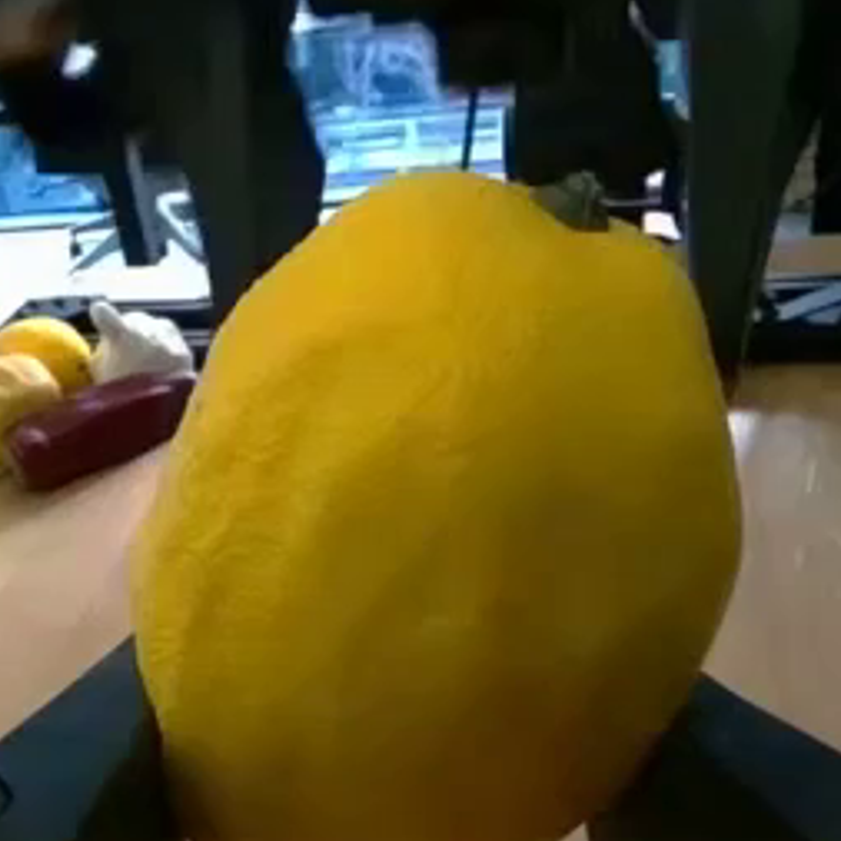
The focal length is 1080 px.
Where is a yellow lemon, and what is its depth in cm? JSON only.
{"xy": [440, 540], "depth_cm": 7.3}
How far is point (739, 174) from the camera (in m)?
0.12
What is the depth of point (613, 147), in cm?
50.6
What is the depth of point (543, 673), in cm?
7.7
